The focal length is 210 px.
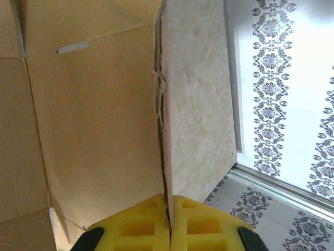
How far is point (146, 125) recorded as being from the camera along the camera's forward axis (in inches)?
5.84

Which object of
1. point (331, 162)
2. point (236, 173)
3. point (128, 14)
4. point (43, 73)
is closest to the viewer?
point (128, 14)

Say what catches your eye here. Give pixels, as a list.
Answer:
- paper box (94, 130)

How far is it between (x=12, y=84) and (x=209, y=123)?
13.12 inches

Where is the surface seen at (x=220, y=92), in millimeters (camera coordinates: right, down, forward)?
(112, -74, 427)

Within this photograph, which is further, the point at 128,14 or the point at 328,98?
the point at 328,98

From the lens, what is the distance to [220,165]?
0.512 m

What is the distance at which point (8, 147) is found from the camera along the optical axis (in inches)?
7.72

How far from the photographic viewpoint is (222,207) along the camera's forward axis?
561mm

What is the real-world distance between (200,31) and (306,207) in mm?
479

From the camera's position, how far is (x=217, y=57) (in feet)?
1.272

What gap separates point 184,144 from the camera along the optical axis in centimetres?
38.4

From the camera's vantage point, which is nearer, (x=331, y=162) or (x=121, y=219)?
(x=121, y=219)

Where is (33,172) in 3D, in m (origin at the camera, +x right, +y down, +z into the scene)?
(-0.141, 0.048, 0.215)

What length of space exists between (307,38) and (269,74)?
8.9cm

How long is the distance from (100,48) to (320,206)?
0.576 m

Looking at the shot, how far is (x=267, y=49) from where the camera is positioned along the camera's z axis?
15.22 inches

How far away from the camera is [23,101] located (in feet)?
0.655
